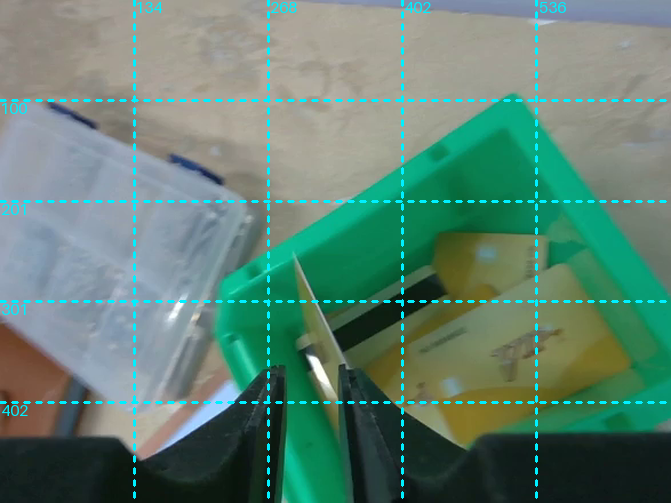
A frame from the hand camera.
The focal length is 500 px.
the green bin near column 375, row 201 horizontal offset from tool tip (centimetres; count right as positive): +2.4
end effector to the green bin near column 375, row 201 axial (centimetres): 7.1
